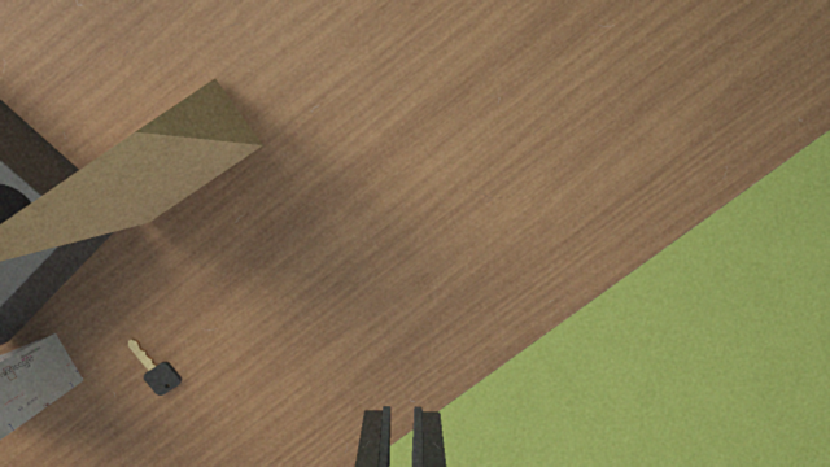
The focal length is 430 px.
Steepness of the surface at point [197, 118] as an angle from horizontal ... 90 deg
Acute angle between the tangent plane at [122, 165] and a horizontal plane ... 90 deg
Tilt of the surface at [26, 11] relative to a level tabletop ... 0 deg
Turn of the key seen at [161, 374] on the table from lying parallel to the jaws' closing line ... 56 deg
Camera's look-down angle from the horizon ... 80 deg
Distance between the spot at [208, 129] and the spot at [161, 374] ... 0.207 metres
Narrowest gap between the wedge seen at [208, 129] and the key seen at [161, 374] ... 0.089 metres
